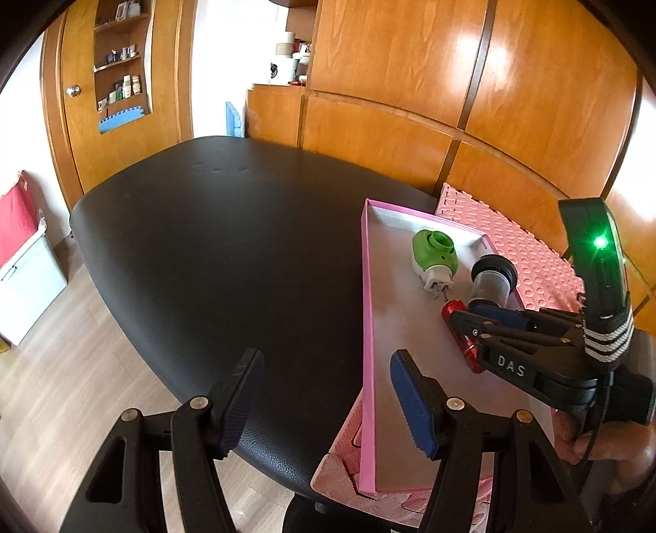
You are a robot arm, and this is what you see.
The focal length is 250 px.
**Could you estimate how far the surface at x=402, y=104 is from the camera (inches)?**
16.8 in, roughly.

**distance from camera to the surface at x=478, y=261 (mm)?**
239 mm.

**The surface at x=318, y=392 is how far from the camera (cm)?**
Its depth is about 19.4 cm.

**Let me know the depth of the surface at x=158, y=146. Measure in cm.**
Close to 123.0 cm.

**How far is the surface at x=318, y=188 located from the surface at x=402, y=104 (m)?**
The distance is about 0.282 m.

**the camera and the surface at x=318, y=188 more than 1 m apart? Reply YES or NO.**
NO

